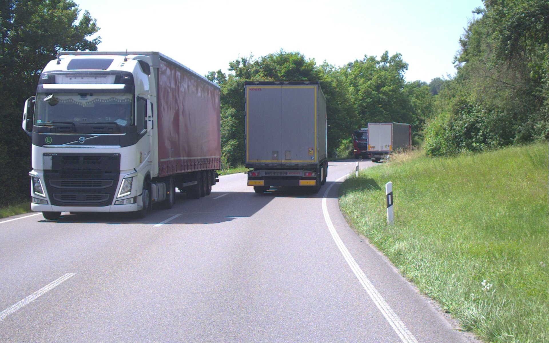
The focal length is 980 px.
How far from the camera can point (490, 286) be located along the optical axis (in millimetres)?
10058

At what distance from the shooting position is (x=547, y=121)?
166 feet

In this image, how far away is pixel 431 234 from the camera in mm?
16854

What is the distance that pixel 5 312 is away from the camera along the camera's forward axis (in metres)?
9.52

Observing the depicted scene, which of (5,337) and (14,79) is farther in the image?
(14,79)

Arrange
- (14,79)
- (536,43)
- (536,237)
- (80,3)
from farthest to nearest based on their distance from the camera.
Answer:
(536,43)
(80,3)
(14,79)
(536,237)

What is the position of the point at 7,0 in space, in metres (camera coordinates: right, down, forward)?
(-8.97, -5.61, 33.09)

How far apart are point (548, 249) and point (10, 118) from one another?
824 inches

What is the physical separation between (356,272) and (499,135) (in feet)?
141

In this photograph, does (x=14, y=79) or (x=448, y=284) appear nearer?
(x=448, y=284)

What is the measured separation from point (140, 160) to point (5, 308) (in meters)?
13.0

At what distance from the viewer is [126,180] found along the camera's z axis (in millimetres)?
22688

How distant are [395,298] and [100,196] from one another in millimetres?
13240

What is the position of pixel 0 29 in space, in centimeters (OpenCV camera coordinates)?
(-859, -434, 3091)

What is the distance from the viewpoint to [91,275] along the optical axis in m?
12.3

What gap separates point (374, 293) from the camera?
10.8 m

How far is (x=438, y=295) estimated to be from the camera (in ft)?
33.8

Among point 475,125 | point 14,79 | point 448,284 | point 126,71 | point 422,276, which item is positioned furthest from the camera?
point 475,125

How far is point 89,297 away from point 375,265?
466 centimetres

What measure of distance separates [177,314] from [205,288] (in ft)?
6.29

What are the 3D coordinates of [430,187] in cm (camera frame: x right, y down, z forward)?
(511, 62, 3177)

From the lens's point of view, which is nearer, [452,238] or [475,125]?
[452,238]

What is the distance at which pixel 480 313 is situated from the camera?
8575 mm
